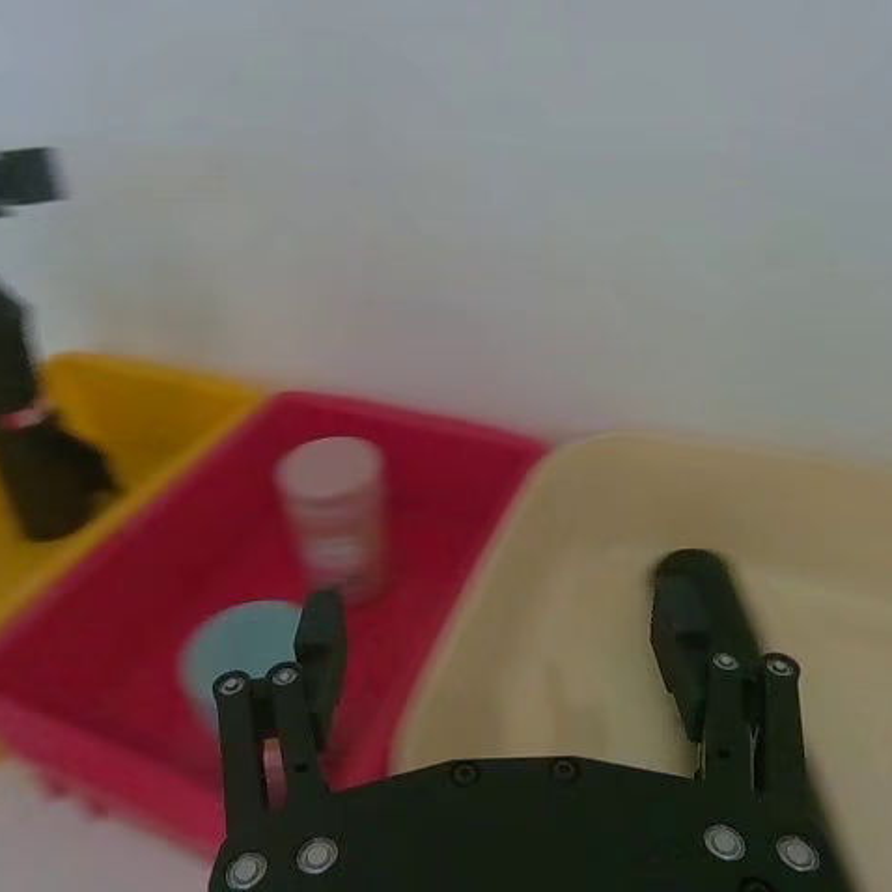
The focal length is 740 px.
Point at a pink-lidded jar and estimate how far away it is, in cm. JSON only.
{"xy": [327, 480], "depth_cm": 36.3}
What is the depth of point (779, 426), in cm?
39.3
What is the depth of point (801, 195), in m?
0.33
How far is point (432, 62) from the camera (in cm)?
34.9
